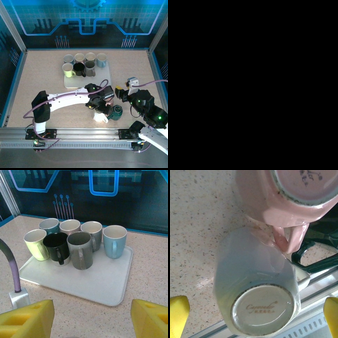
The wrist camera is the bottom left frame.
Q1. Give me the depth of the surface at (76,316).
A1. About 14.7 inches.

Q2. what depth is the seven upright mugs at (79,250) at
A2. About 16.4 inches.

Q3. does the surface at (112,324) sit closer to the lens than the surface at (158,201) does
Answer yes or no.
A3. Yes.

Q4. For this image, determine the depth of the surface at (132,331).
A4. About 12.9 inches.

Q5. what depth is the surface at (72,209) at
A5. About 29.6 inches.

